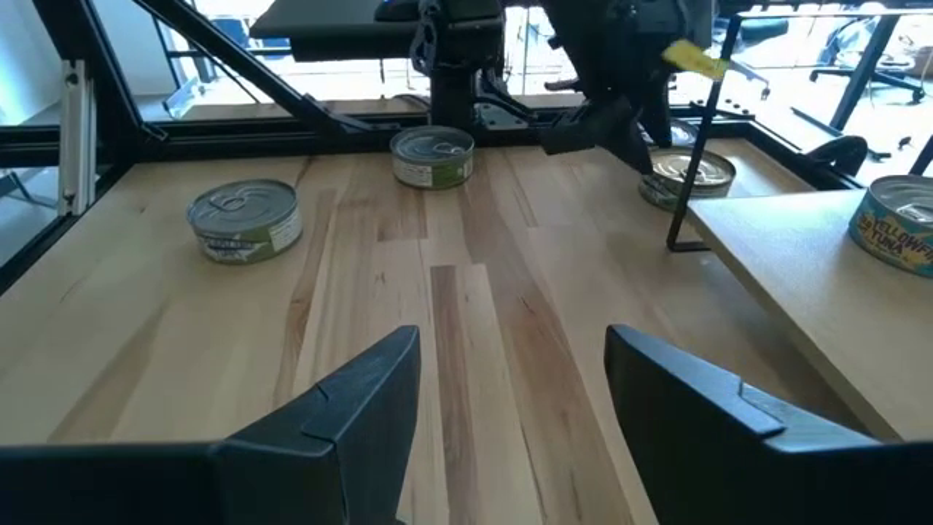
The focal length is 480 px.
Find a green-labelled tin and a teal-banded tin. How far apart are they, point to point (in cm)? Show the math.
Green-labelled tin: pixel (432, 148), depth ~ 48.3 cm
Teal-banded tin: pixel (244, 218), depth ~ 37.6 cm
Difference across the image ~ 16.2 cm
Depth difference = 48.3 - 37.6 = 10.7 cm
Distance = sqrt(difference across the image**2 + depth difference**2) = sqrt(16.2**2 + 10.7**2) = 19.4 cm
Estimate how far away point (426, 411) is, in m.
0.27
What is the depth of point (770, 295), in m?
0.29
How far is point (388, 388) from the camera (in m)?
0.08
